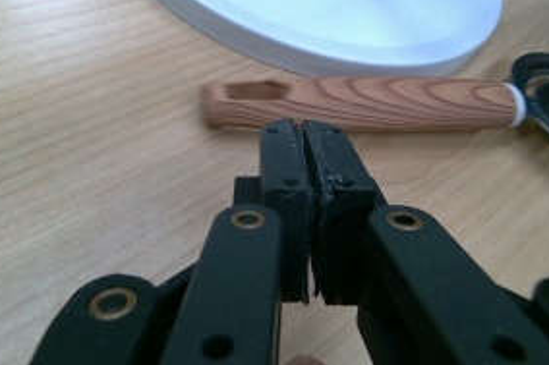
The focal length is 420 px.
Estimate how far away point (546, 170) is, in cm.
17.1
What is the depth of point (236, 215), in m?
0.07
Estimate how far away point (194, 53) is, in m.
0.16
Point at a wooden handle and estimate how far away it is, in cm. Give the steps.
Position in the image: (360, 105)
Edges: (363, 78), (363, 130)
Size in pixels = 130 - 78 = 52 px
Actual size ≈ 1.9 cm
Depth = focal length * actual size / size in pixels = 420 * 1.9 / 52 = 15.3 cm
